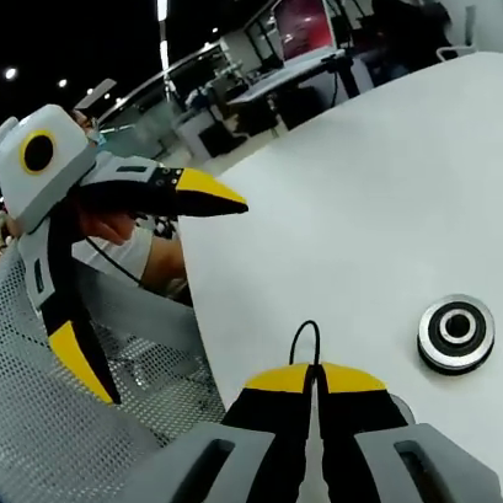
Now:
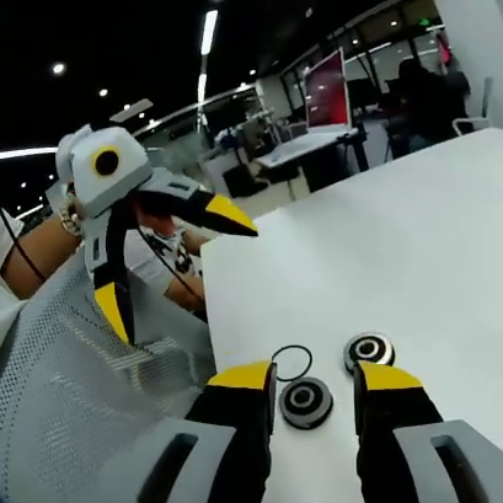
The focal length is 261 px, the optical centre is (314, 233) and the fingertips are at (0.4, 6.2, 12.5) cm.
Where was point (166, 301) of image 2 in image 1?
[141, 291]
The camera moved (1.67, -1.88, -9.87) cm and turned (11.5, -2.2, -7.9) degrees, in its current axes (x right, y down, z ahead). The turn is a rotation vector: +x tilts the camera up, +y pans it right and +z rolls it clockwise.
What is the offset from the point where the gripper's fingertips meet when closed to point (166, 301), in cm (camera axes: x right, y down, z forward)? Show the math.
In image 1: (141, 291)
Lens distortion: too large to triangulate
Estimated depth ~ 29.1 cm
Right of the camera ~ -19.2 cm
Down from the camera ~ 8.9 cm
From the fingertips = (right, down, depth) - fingertips = (-19.2, 8.9, 29.1) - (0.4, 6.2, 12.5) = (-19.6, 2.7, 16.6) cm
Between the fingers? no
